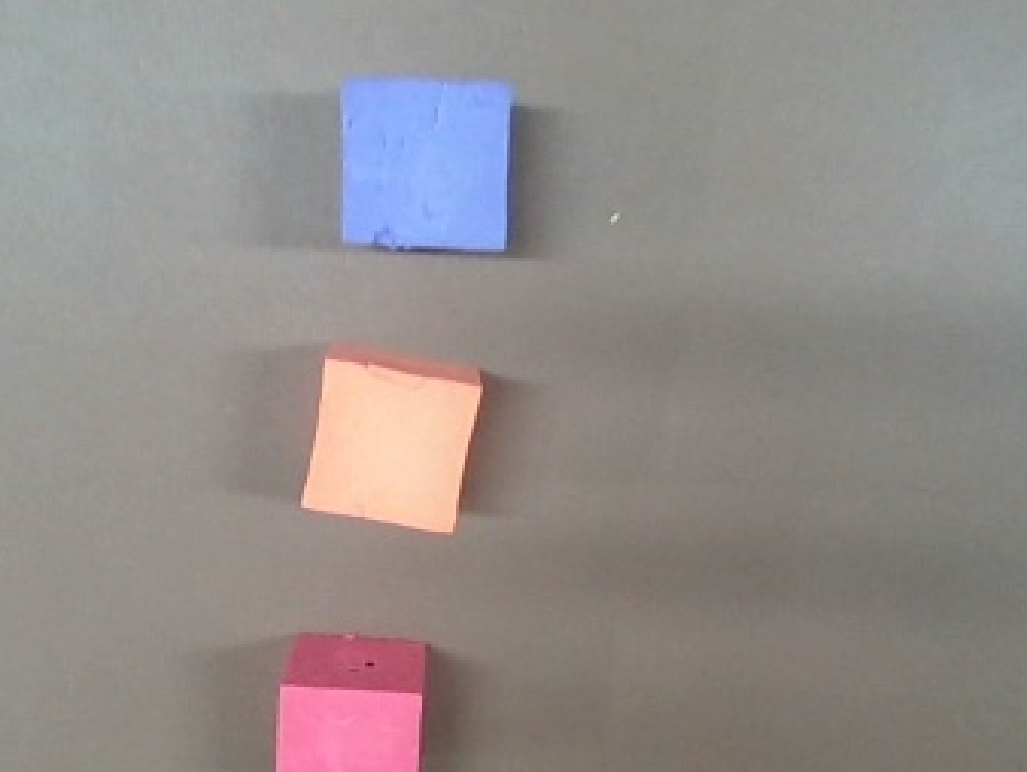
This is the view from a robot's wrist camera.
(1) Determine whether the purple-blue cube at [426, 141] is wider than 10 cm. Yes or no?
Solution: No
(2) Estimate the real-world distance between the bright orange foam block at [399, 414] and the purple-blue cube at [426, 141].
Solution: About 10.2 cm
